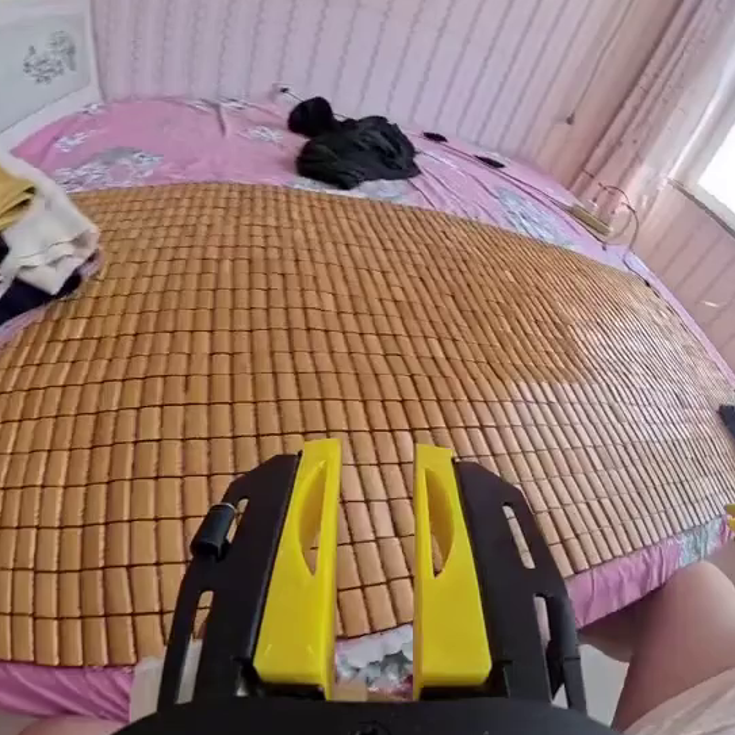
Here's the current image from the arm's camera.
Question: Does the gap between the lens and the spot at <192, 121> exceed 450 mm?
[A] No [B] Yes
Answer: B

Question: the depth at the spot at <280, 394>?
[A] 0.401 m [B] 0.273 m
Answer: A

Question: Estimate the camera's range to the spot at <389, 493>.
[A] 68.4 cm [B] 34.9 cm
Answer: B

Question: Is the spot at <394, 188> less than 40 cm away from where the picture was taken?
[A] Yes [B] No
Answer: B

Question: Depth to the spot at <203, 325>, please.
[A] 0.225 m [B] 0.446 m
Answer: B

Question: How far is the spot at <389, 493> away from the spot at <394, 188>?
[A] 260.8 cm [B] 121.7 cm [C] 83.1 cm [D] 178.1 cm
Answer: C

